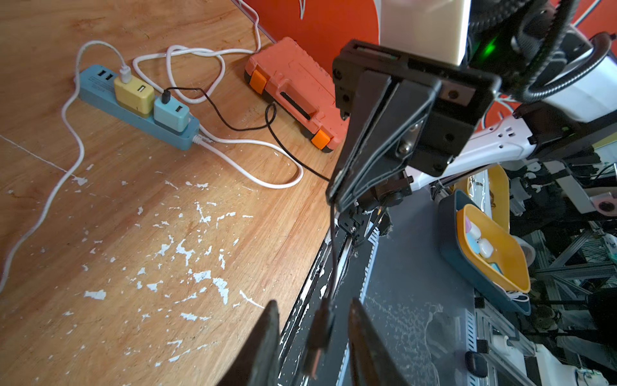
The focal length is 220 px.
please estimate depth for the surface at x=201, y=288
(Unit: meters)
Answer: 0.307m
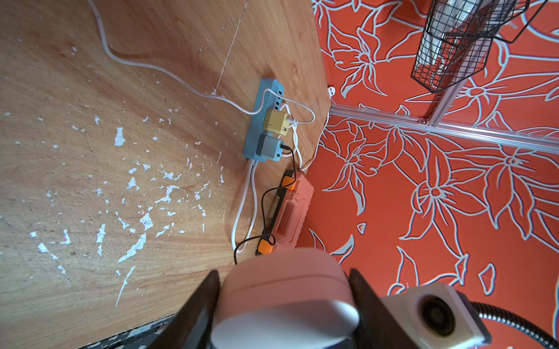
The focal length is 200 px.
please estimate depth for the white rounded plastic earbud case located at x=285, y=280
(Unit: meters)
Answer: 0.069m
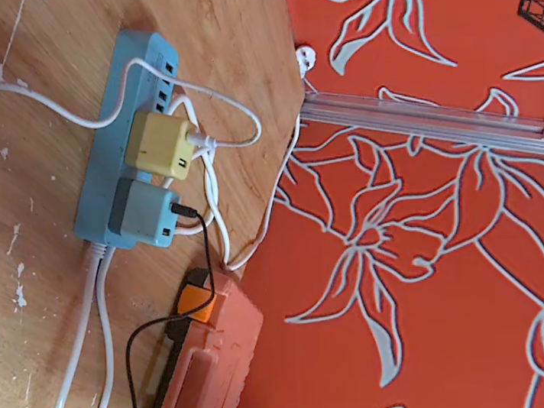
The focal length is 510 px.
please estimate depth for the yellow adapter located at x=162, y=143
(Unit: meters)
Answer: 0.374m
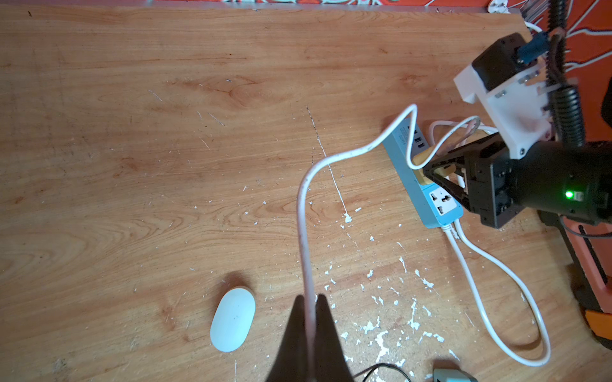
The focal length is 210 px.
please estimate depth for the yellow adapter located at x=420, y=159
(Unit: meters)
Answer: 0.303m
